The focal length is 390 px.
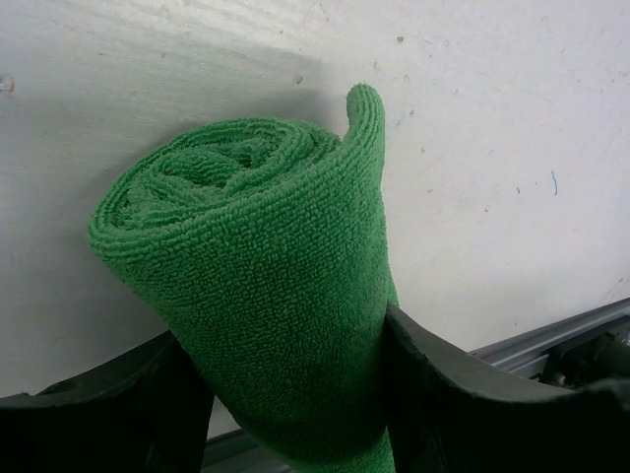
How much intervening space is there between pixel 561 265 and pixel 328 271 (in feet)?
1.05

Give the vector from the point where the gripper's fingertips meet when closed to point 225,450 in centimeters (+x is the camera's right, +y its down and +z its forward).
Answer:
(-3.9, 8.0, 4.0)

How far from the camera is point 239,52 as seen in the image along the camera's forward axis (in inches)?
4.87

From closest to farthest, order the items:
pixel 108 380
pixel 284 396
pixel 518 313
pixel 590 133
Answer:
1. pixel 108 380
2. pixel 284 396
3. pixel 590 133
4. pixel 518 313

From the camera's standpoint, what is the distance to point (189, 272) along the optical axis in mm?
75

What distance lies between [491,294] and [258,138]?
0.23 metres

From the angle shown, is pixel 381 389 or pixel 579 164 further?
pixel 579 164

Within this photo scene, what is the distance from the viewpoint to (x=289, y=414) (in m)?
0.10

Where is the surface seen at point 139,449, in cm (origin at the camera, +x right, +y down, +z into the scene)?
(-3.4, 3.9, 7.0)

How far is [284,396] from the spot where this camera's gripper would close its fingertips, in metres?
0.05

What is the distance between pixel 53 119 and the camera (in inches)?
4.09

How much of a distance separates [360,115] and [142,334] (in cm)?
11.1

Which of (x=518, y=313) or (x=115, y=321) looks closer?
(x=115, y=321)

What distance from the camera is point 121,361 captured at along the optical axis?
0.09 m

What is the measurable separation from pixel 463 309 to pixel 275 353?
0.21 meters

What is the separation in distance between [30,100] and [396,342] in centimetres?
11.6

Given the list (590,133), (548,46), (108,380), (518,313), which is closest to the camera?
(108,380)

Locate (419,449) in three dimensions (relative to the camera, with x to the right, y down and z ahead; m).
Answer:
(0.021, 0.045, 0.081)

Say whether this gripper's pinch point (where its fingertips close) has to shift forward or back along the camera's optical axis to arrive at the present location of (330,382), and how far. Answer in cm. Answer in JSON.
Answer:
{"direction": "back", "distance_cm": 4.9}

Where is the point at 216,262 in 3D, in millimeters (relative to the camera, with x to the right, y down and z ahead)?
(-20, 4, 74)

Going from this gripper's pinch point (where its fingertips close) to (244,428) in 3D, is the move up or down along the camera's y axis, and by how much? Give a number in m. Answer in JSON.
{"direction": "down", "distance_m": 0.031}

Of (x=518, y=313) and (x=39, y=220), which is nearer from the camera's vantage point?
(x=39, y=220)

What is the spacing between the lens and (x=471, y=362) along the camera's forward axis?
8.5 centimetres

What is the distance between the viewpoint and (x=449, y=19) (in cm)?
16.5

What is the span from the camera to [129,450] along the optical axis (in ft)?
0.22

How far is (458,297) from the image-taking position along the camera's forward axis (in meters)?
0.25

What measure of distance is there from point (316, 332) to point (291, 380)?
1.6 centimetres
